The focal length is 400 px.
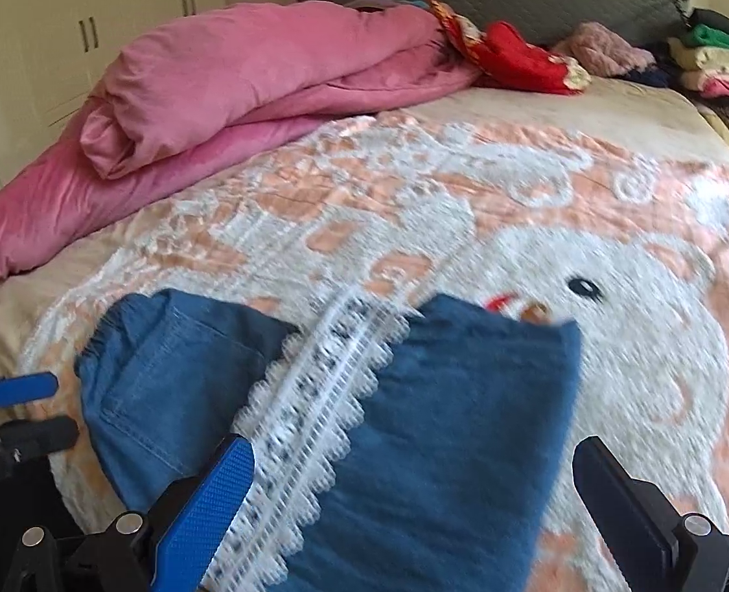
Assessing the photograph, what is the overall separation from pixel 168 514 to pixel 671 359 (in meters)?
0.29

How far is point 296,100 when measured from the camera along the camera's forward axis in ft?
2.22

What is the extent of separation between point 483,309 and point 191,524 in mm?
228

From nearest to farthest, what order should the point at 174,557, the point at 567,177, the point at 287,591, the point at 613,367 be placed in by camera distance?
the point at 174,557 → the point at 287,591 → the point at 613,367 → the point at 567,177

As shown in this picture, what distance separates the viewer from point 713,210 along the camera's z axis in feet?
1.20

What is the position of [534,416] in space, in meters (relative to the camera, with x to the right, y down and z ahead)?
(0.090, 0.063, 0.190)

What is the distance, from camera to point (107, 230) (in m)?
0.57

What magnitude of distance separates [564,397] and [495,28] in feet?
3.85

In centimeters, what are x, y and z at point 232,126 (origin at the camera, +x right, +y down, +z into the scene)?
(-24.4, -30.6, 64.7)

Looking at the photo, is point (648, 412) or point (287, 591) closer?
point (287, 591)

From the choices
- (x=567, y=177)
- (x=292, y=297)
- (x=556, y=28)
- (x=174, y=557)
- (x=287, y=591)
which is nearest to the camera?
(x=174, y=557)

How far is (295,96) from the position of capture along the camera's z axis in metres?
0.67

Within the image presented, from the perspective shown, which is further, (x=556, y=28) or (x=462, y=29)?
(x=556, y=28)

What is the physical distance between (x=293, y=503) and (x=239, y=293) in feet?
0.69

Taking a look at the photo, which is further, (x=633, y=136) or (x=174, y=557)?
(x=633, y=136)

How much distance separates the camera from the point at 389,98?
78.9cm

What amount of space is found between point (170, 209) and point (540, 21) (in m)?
1.88

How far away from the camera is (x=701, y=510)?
0.444 ft

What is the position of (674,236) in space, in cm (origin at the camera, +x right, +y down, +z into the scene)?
(32.7, -7.3, 32.9)

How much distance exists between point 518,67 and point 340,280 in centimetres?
88.2

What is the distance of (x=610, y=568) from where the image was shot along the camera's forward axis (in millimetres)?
134

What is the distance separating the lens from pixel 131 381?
9.41 inches

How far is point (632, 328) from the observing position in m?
0.25
